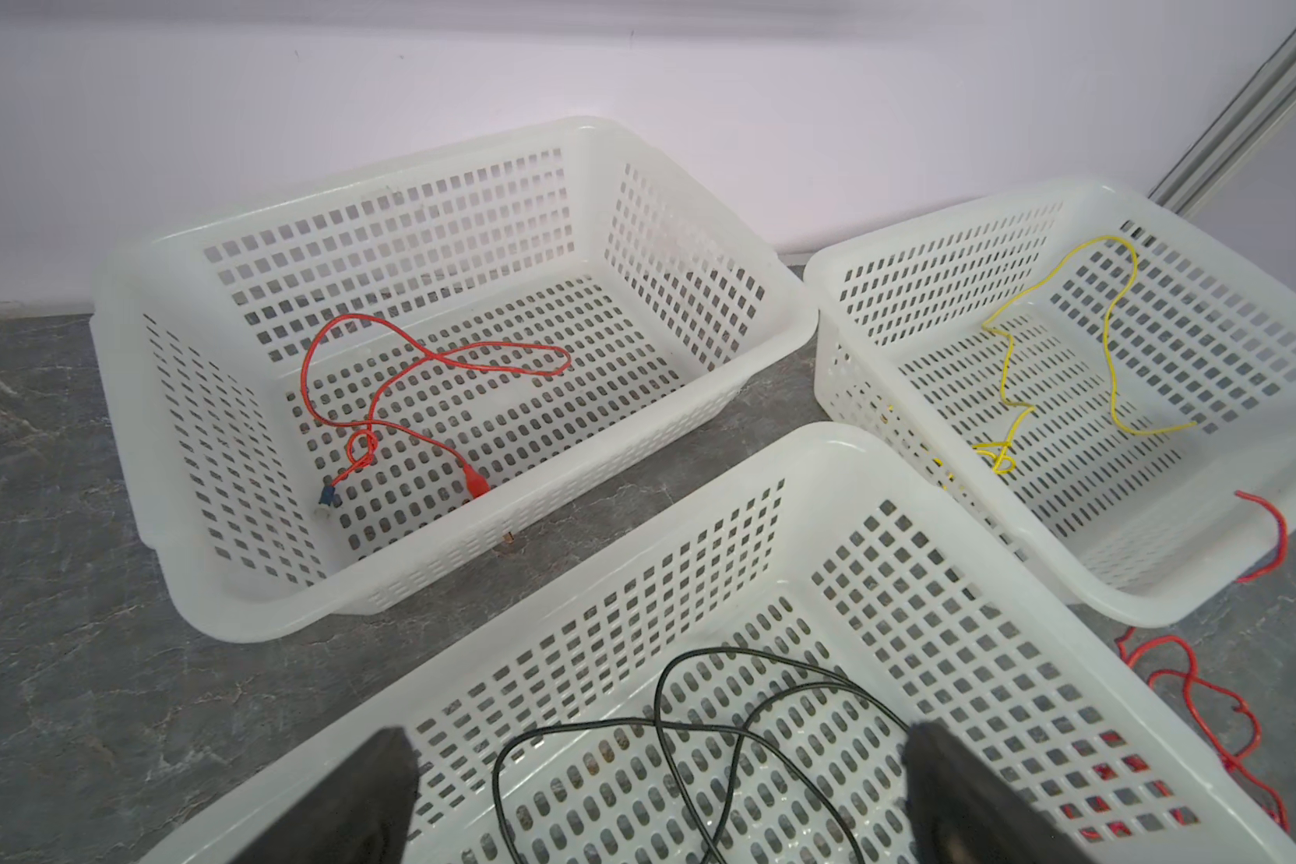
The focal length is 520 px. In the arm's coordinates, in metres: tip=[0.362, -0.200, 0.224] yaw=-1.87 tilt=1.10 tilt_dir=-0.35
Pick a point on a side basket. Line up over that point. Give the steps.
Side basket: pixel (943, 219)
Spot straight below the gripper: (598, 831)
Error right in the image ≈ 0.233 m
Error up in the image ≈ 0.348 m
Image right, in the arm's axes = (cos(yaw), sin(yaw)) = (cos(-1.87), sin(-1.87)) = (-0.295, -0.956)
Image up, in the arm's axes = (-sin(yaw), cos(yaw)) = (0.956, -0.295)
Move = error right × image right + error up × image up = 0.233 × (-0.295, -0.956) + 0.348 × (0.956, -0.295) = (0.264, -0.325) m
Goal = tip + move = (0.362, -0.200) + (0.264, -0.325) = (0.626, -0.525) m
Length of the move = √(0.264² + (-0.325)²) = 0.419 m
Lined up already (within 0.02 m)? 0.419 ≥ 0.02, so no
